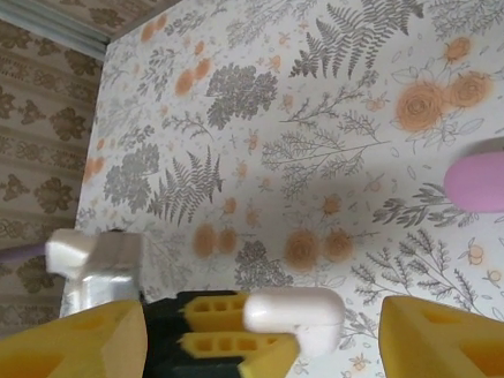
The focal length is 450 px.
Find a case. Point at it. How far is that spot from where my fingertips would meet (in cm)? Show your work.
Where the fingertips would meet: pixel (262, 318), depth ≈ 9.3 cm
Case: pixel (294, 311), depth ≈ 25.6 cm
Forward = object depth - fingertip depth = 25.6 - 9.3 = 16.3 cm
Right of the fingertips ≈ 2.0 cm
Down from the fingertips ≈ 5.8 cm
Distance = √(forward² + right² + down²) = √(16.3² + 2.0² + 5.8²) = 17.4 cm
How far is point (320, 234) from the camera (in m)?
0.425
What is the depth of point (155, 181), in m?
0.642
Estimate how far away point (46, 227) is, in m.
0.822
